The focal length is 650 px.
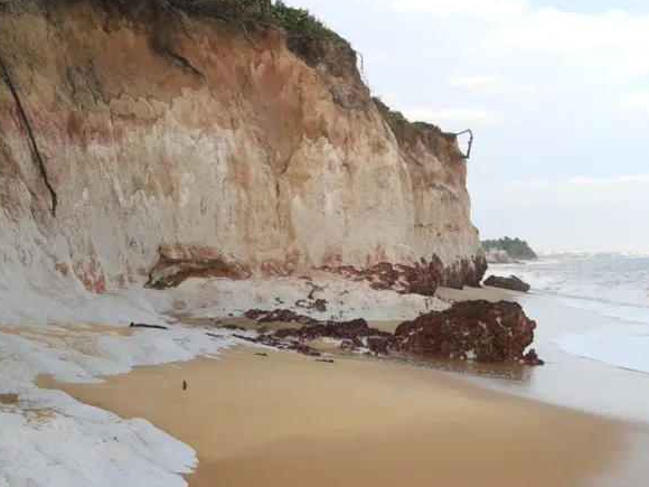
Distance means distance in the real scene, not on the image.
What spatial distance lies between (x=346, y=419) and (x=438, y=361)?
4.53 m

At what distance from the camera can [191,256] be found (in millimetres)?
12614

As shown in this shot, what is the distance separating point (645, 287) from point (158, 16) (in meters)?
22.8

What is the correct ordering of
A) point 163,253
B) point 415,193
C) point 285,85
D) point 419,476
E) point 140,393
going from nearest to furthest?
1. point 419,476
2. point 140,393
3. point 163,253
4. point 285,85
5. point 415,193

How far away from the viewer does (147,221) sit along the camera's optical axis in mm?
12050

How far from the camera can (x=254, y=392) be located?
5991 mm

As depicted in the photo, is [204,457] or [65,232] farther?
[65,232]

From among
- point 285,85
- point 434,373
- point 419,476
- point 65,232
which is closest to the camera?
point 419,476

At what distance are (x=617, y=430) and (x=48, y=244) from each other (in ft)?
26.0

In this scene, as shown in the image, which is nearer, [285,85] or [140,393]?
[140,393]

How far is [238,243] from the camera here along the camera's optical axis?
13416 mm

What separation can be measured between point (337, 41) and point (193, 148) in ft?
20.0

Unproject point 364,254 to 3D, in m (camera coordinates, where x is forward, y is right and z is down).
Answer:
(15.73, 0.97, 0.27)

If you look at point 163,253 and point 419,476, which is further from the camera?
point 163,253

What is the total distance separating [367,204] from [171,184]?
5.42 m

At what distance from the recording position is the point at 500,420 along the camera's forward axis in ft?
18.9

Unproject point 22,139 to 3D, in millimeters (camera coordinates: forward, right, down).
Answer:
(10028, -4591, -1585)

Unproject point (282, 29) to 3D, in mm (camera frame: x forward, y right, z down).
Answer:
(15298, -975, -5012)

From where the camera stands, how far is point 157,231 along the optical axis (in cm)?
1221

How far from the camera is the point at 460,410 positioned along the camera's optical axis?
6.02 m

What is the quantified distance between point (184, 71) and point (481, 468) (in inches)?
437

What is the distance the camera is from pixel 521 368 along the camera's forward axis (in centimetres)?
914

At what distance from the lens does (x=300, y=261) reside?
46.9 feet
